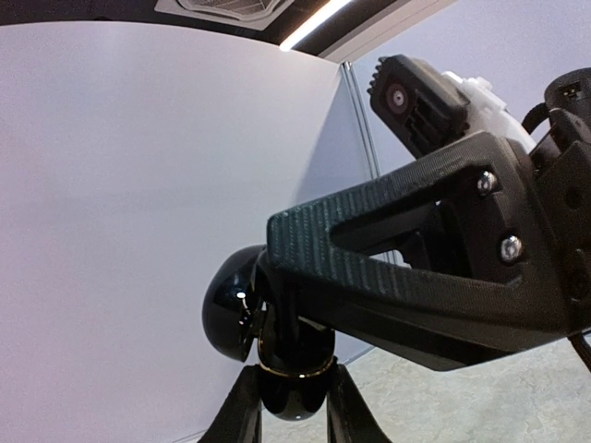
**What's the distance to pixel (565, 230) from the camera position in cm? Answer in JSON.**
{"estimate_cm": 6.4}

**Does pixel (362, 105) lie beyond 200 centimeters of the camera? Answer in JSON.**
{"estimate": false}

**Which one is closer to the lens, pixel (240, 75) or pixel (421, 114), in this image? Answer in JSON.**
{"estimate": "pixel (421, 114)"}

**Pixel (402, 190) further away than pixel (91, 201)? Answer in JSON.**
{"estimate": false}

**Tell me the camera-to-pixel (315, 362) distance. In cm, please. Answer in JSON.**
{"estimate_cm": 8.1}

